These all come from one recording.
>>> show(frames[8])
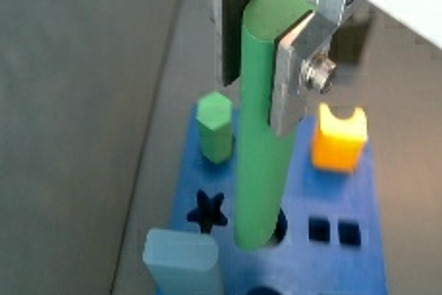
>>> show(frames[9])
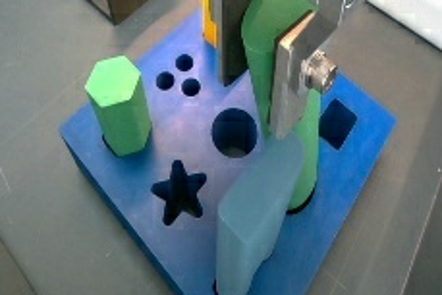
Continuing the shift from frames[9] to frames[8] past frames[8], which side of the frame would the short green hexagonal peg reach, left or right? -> right
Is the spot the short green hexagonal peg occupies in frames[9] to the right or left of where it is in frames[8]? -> left
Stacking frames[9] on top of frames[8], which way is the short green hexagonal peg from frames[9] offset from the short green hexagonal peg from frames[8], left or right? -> left
